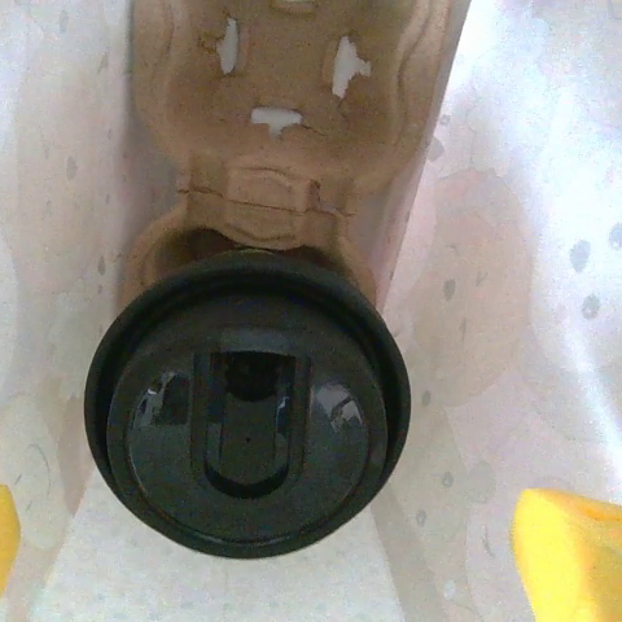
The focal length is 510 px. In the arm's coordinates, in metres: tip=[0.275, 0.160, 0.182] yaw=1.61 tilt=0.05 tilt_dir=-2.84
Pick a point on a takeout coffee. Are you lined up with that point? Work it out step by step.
Takeout coffee: at (249, 421)
Spot straight below the gripper: (267, 415)
Gap right in the picture ≈ -0.004 m
Gap up in the picture ≈ -0.002 m
Picture right, in the arm's axes = (cos(yaw), sin(yaw)) = (cos(1.61), sin(1.61)) = (-0.039, 0.999)
Picture up, in the arm's axes = (-sin(yaw), cos(yaw)) = (-0.999, -0.039)
Move = gap right × picture right + gap up × picture up = -0.004 × (-0.039, 0.999) + (-0.002) × (-0.999, -0.039) = (0.002, -0.004) m
Goal = tip + move = (0.275, 0.160) + (0.002, -0.004) = (0.277, 0.156) m
Distance to move = √(0.002² + (-0.004)²) = 0.004 m
Lined up (within 0.02 m)? 0.004 < 0.02, so yes
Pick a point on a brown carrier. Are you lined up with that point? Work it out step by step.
Brown carrier: at (281, 91)
Spot straight below the gripper: (267, 415)
Gap right in the picture ≈ 0.005 m
Gap up in the picture ≈ 0.076 m
Picture right, in the arm's axes = (cos(yaw), sin(yaw)) = (cos(1.61), sin(1.61)) = (-0.039, 0.999)
Picture up, in the arm's axes = (-sin(yaw), cos(yaw)) = (-0.999, -0.039)
Move = gap right × picture right + gap up × picture up = 0.005 × (-0.039, 0.999) + 0.076 × (-0.999, -0.039) = (-0.076, 0.002) m
Goal = tip + move = (0.275, 0.160) + (-0.076, 0.002) = (0.199, 0.162) m
Distance to move = √((-0.076)² + 0.002²) = 0.076 m
Lined up (within 0.02 m)? 0.076 ≥ 0.02, so no
